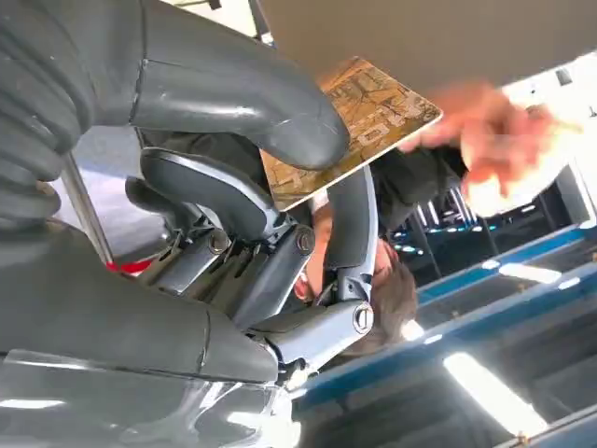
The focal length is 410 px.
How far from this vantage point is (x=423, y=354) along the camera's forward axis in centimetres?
384.1

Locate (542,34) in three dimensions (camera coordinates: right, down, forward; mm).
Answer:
(215, -168, 335)

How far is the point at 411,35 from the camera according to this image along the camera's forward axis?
35.0 cm

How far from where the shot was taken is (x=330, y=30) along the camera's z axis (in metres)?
0.36

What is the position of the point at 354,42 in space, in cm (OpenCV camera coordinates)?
(5.1, -16.1, 35.4)

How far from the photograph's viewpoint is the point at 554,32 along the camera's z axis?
33.4cm

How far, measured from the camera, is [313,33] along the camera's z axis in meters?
0.36

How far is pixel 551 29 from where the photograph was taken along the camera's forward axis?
0.34m

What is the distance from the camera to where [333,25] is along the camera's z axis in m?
0.36

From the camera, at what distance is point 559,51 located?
12.94 inches

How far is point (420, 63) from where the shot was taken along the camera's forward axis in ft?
1.12
